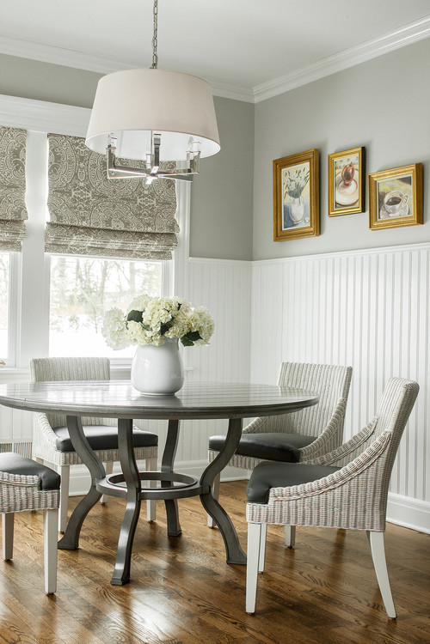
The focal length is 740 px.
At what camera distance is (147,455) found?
3.87 meters

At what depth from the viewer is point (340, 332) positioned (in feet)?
14.9

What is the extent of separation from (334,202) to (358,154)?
1.11 ft

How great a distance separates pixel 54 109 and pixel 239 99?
4.58ft

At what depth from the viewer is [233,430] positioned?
327 cm

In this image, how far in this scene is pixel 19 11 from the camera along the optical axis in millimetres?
3994

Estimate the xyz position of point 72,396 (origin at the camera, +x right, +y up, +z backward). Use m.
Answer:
(-0.58, -0.30, -3.01)

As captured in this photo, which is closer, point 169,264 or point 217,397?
point 217,397

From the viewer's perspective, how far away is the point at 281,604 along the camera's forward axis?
9.21 ft

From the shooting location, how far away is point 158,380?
3.19 m

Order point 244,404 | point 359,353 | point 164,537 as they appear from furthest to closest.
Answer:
1. point 359,353
2. point 164,537
3. point 244,404

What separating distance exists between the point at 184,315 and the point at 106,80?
3.36 feet

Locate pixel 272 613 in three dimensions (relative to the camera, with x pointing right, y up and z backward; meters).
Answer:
(0.21, -1.08, -2.71)

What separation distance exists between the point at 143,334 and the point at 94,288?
5.70 ft

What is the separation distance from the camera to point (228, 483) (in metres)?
5.11

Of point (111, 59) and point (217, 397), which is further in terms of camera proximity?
point (111, 59)

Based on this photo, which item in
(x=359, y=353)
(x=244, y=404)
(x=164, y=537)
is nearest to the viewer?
(x=244, y=404)

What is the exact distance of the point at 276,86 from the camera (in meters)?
5.10

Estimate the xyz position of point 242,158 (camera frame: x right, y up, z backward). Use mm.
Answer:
(195, 1181, -5305)

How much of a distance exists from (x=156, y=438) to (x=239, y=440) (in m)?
0.76

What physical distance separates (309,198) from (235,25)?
3.89 feet

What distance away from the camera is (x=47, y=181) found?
4570 mm

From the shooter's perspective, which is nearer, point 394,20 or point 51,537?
point 51,537
